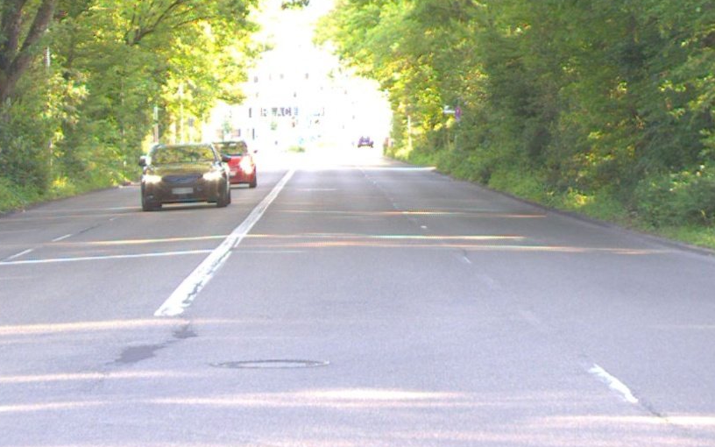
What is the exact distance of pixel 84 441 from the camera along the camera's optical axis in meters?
15.3

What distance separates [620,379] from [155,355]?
12.7 feet

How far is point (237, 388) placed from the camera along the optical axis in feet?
58.9

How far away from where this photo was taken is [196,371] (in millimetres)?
19193

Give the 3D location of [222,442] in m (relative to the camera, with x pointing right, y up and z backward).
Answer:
(-0.68, -1.10, -15.13)

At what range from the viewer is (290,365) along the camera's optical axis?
785 inches

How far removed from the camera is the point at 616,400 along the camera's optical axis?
17010 mm

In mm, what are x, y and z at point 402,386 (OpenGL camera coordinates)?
(274, -976, -18161)

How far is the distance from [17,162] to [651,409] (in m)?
62.6

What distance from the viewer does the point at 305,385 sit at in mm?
18431

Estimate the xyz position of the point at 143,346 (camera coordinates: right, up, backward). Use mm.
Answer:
(-1566, -894, -21919)

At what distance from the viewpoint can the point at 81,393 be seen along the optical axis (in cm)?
1809

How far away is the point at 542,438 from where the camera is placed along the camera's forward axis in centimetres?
1510

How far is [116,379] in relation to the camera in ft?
61.4
